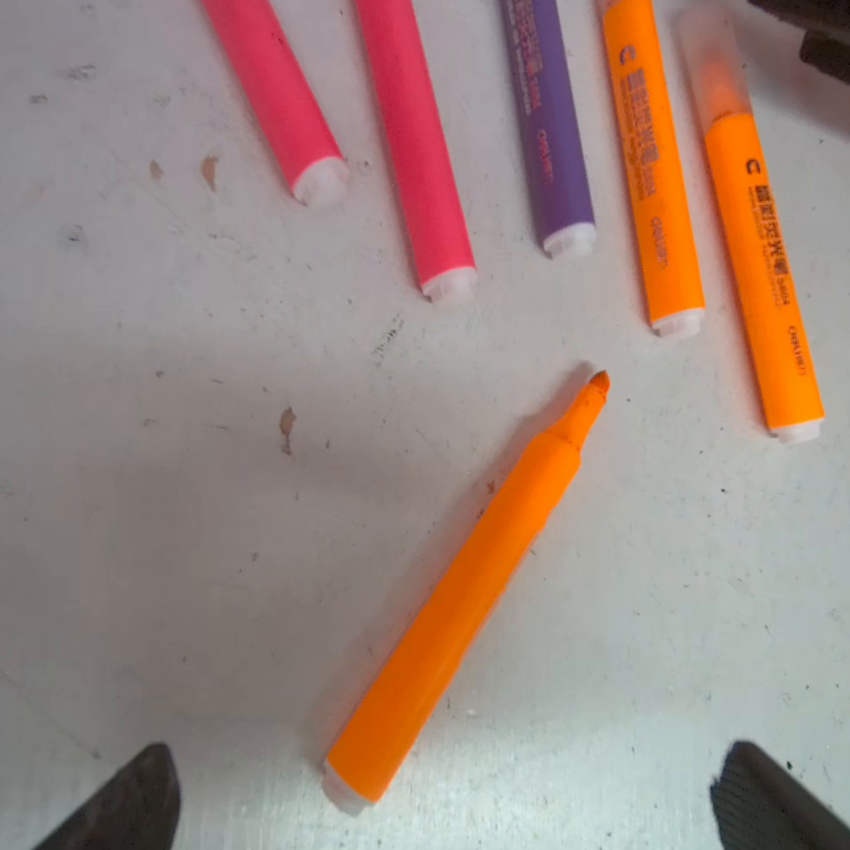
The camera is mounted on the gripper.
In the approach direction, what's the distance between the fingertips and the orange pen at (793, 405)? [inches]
~4.0 in.
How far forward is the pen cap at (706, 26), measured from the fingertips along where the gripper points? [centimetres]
~17.8 cm.
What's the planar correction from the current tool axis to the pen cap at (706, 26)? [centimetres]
Right by 9.2 cm; up by 11.9 cm.
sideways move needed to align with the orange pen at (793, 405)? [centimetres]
Right by 10.7 cm.
